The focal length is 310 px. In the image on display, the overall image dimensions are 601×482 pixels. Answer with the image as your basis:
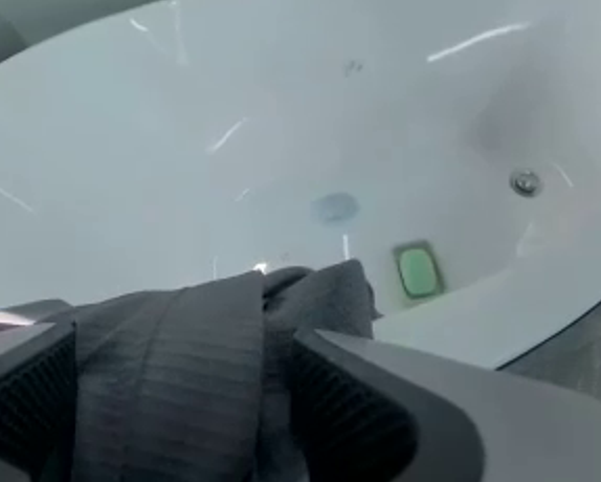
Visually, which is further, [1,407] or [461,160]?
[461,160]

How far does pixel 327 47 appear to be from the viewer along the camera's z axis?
1.895 feet

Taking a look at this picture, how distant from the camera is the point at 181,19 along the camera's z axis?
480 millimetres

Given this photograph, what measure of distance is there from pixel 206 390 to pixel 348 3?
0.67 metres

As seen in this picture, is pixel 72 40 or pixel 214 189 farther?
pixel 214 189

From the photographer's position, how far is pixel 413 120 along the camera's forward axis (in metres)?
0.69

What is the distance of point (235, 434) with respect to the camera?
80 mm

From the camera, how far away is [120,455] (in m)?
0.07

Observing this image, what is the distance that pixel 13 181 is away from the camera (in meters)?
0.36

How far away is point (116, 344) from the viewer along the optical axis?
8.5 cm

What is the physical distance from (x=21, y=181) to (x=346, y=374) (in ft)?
1.85

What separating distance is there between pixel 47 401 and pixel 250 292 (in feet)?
0.23

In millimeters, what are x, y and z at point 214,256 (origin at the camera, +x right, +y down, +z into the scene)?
(-175, 36, 650)

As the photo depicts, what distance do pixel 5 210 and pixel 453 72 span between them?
89.1cm

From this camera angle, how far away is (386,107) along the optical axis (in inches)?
26.42

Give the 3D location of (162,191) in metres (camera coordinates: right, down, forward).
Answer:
(-0.294, -0.103, 0.634)

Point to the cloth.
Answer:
[137, 472]

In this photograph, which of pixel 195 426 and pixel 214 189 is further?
pixel 214 189
